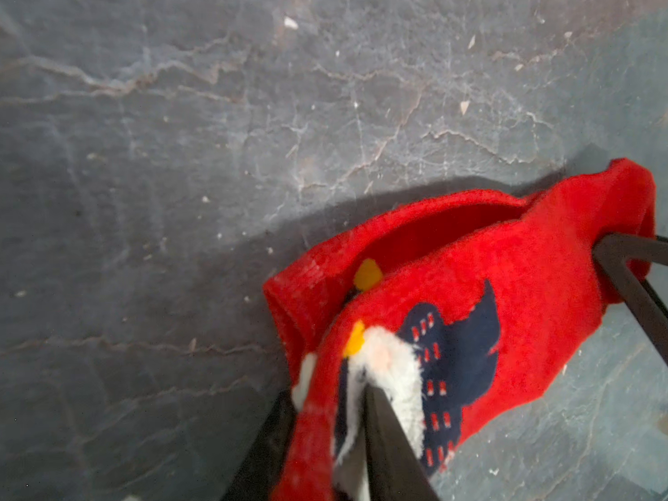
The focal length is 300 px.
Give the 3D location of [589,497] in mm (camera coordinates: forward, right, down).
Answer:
(227, 183, 166)

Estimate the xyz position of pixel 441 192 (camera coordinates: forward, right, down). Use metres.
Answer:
(0.122, 0.043, -0.022)

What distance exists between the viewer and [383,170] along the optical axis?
0.349 ft

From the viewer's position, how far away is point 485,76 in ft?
0.418

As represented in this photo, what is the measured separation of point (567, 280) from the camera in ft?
0.500

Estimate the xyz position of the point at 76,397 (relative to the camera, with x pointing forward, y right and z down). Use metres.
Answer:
(0.070, -0.060, 0.032)

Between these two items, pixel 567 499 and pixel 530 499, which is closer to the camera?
pixel 530 499

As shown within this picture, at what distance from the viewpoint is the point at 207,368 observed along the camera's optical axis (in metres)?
0.084

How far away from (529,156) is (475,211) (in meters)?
0.054

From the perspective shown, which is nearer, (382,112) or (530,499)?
(382,112)

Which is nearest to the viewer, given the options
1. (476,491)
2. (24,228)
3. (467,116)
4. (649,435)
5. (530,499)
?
(24,228)

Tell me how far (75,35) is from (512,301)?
0.162m

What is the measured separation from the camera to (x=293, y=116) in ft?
0.289

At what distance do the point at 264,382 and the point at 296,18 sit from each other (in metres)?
0.101

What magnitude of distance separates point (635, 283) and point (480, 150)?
0.110 m

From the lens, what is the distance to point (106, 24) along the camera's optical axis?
64 mm

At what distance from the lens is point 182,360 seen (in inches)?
3.16

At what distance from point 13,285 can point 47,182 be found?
0.022m

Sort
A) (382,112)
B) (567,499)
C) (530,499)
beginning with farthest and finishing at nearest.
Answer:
(567,499) > (530,499) > (382,112)

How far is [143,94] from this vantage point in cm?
6.9

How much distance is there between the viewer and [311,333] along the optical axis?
87 mm

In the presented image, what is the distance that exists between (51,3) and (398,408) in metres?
0.124

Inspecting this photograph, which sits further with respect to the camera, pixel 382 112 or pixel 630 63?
pixel 630 63
